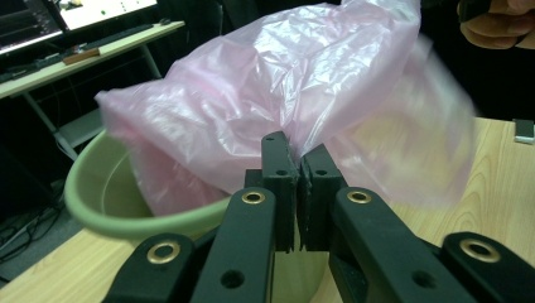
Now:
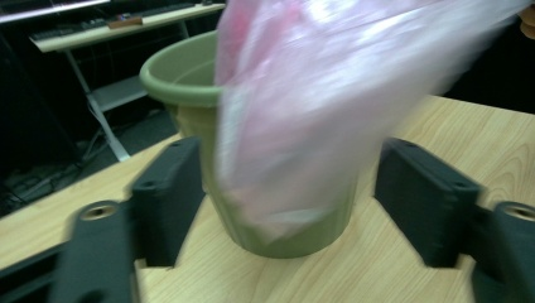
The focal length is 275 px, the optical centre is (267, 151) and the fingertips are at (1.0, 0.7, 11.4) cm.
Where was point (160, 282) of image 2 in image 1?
out of view
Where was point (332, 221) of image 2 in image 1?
[303, 287]
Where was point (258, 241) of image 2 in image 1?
out of view
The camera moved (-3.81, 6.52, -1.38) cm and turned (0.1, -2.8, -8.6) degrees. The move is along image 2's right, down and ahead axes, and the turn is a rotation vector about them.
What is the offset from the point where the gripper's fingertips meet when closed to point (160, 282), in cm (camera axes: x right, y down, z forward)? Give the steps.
In image 1: out of view, so can't triangulate
Depth by eye ≈ 28.0 cm
Right of the camera = (x - centre x) · depth / focal length = (160 - 267) · 28.0 / 275 = -10.9 cm
Down from the camera = (y - centre y) · depth / focal length = (282 - 151) · 28.0 / 275 = 13.3 cm
From the fingertips = (right, down, depth) - fingertips = (-10.9, 13.3, 28.0) - (1.0, 0.7, 11.4) = (-11.9, 12.6, 16.6) cm
Between the fingers? no
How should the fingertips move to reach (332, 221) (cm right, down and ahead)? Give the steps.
In image 1: (303, 287)
Lens distortion: small
Without the rotation = (303, 287) rotated by (-0.1, 2.8, 8.6) degrees = (296, 293)
Disparity in y = 293 - 221 = 72 px
Pixels from centre = 293 - 151 = 142 px
Depth = (focal length · move down - pixels from centre · move ahead) / disparity = (275 · 6.52 - 142 · (-1.38)) / 72 = (1793 - (-195.96)) / 72 = 1988.96 / 72 = 27.6 cm
Right of the camera = (x - centre x) · depth / focal length = (332 - 267) · 27.6 / 275 = 6.5 cm
Down from the camera = (y - centre y) · depth / focal length = (221 - 151) · 27.6 / 275 = 7.0 cm
From the fingertips = (right, down, depth) - fingertips = (6.5, 7.0, 27.6) - (1.0, 0.7, 11.4) = (5.5, 6.3, 16.2) cm
Between the fingers? no
